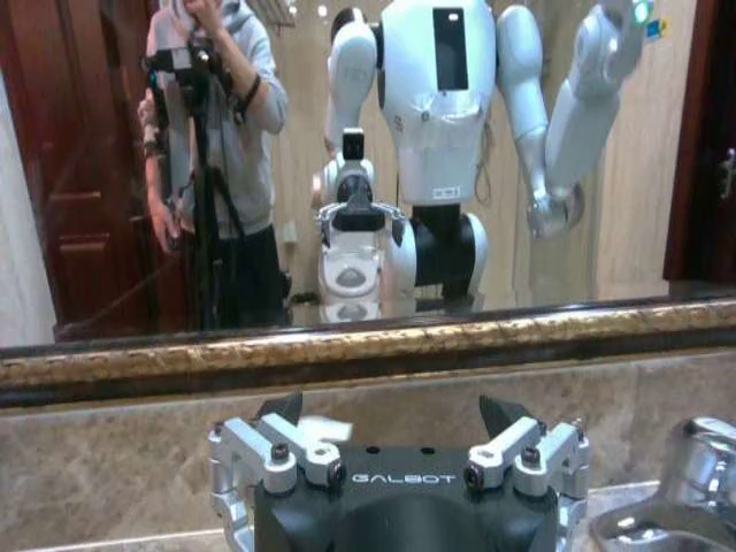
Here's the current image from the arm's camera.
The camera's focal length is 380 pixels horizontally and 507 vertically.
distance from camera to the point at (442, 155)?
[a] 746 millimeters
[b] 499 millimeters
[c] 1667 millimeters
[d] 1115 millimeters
b
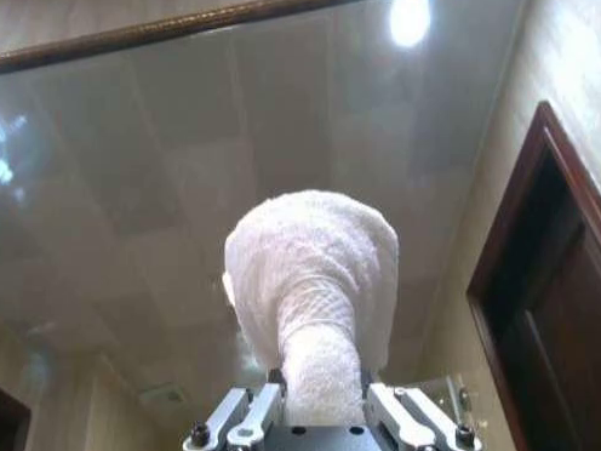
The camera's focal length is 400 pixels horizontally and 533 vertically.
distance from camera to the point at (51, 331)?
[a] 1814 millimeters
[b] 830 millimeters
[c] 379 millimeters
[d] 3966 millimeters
a
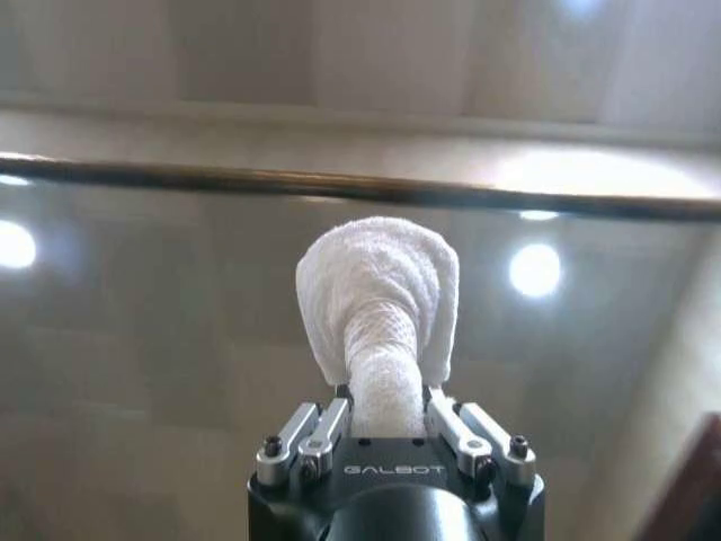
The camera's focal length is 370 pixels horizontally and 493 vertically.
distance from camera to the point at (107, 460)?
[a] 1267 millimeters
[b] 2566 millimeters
a
